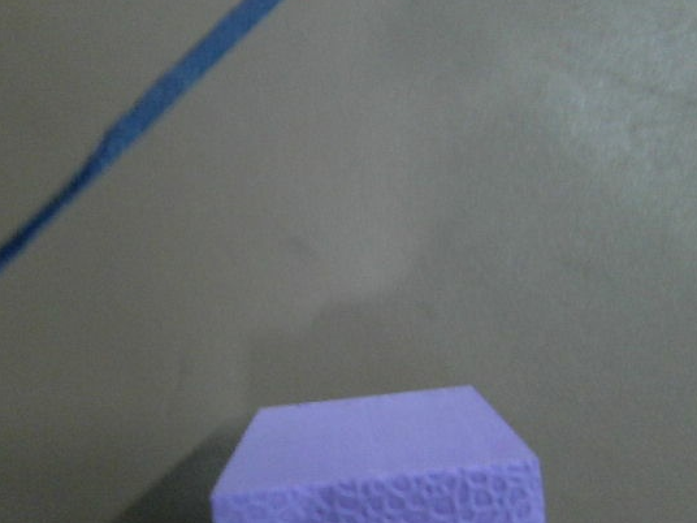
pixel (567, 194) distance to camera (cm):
20
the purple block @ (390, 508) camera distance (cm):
11
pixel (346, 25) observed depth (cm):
20
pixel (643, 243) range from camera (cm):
20
